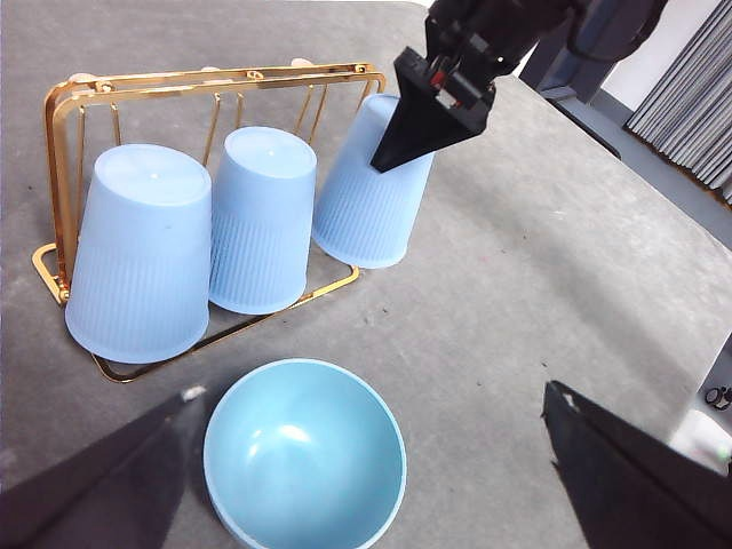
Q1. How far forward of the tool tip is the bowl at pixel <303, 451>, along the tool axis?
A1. The bowl at pixel <303, 451>: 18.1 cm.

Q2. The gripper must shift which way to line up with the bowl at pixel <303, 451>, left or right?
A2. Left, judging by the image.

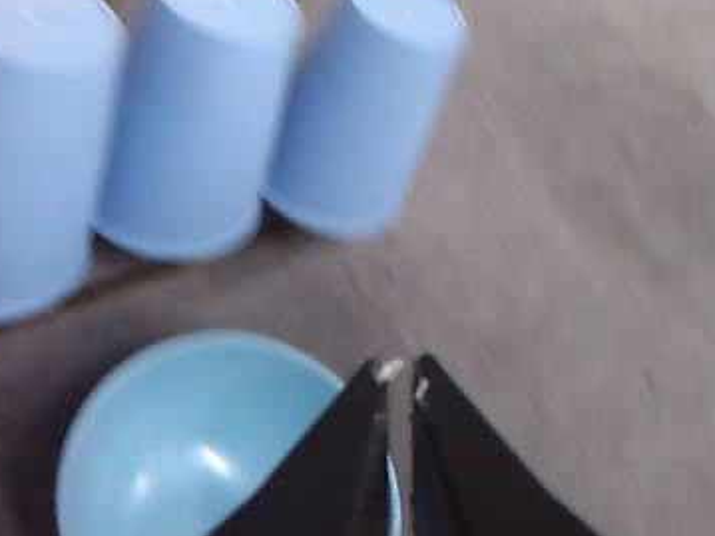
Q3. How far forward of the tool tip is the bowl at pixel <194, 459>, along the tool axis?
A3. The bowl at pixel <194, 459>: 19.1 cm.

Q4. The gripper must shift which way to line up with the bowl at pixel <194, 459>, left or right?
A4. Left, judging by the image.

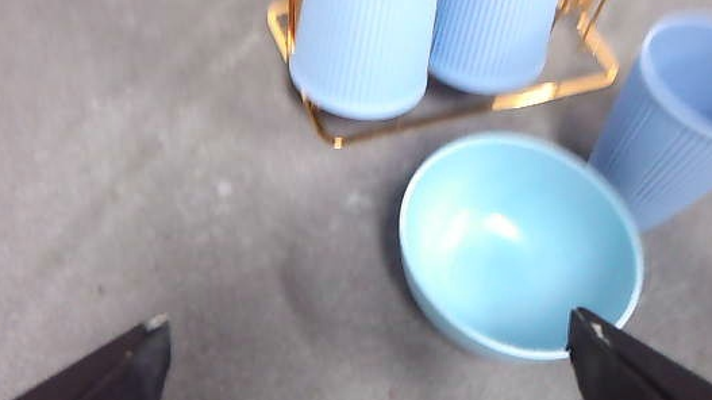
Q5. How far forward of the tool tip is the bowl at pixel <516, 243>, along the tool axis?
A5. The bowl at pixel <516, 243>: 20.6 cm.

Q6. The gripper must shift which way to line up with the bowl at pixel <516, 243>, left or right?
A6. Right, judging by the image.

